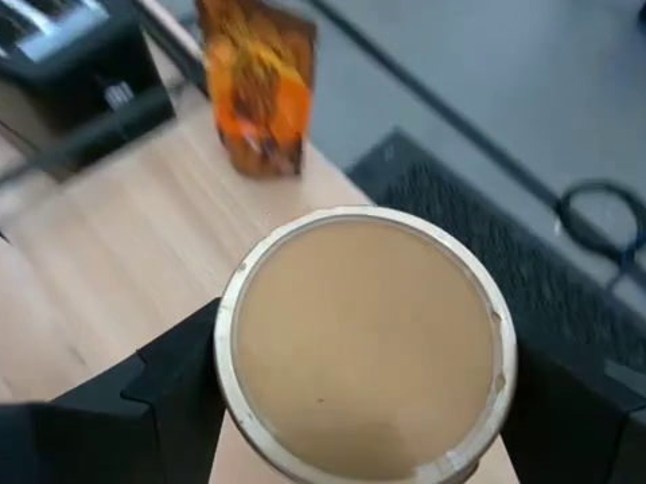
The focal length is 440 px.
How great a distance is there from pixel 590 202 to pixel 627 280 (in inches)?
10.61

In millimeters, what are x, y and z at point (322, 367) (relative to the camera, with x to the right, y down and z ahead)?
(0, 24, 84)

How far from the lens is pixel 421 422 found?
3.13 inches

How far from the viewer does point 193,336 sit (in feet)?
0.264

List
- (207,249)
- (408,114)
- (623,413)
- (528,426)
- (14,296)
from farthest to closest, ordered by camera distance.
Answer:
(408,114) > (14,296) > (207,249) > (528,426) > (623,413)

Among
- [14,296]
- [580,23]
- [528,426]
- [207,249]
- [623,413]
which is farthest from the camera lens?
[580,23]

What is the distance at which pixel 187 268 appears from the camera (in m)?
0.268

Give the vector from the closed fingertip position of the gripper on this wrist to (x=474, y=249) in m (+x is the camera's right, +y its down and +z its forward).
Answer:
(0.216, -0.008, 0.545)

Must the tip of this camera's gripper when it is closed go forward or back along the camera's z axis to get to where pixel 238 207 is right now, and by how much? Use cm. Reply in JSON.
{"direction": "forward", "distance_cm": 18.1}

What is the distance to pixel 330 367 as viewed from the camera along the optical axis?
84mm

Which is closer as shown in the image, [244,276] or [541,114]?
[244,276]

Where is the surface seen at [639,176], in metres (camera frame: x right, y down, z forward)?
(1.065, -0.220, 1.477)

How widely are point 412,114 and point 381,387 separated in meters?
1.551

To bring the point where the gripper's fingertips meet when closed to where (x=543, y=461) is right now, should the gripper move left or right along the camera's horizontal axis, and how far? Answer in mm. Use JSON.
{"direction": "right", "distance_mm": 31}

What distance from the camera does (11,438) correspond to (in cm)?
3.4

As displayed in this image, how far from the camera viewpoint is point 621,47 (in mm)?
1768

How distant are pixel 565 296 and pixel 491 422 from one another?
0.643m

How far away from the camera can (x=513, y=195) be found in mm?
1404

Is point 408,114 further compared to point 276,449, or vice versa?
point 408,114

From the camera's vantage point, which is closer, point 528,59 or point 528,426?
point 528,426

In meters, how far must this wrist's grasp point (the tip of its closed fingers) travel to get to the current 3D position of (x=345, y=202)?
0.194

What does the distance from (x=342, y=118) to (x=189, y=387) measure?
1.499m

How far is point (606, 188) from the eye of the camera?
4.718 feet

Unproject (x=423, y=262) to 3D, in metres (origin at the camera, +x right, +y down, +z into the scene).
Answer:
(0.021, 0.004, 0.093)

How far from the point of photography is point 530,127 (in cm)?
154.1

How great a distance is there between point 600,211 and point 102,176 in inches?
59.50

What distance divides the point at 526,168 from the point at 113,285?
4.808 feet
